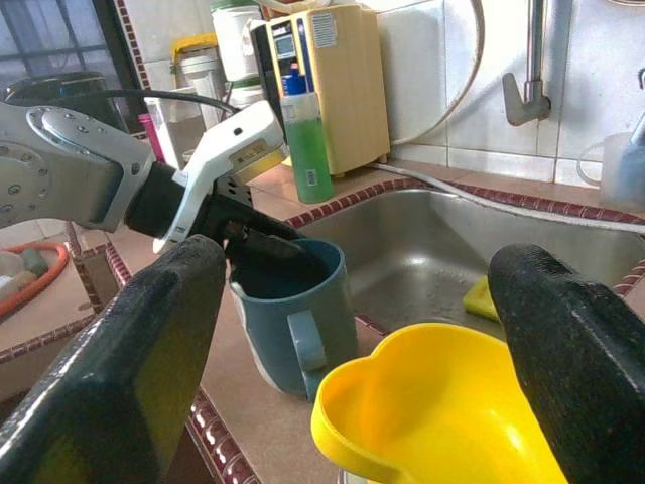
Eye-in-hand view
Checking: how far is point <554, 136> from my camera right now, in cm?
57.1 cm
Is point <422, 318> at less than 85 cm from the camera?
yes
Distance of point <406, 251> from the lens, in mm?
727 mm
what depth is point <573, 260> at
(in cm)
50.8 cm
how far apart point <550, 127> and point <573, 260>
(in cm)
19.6 cm
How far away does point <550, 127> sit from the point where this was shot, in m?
0.571 m
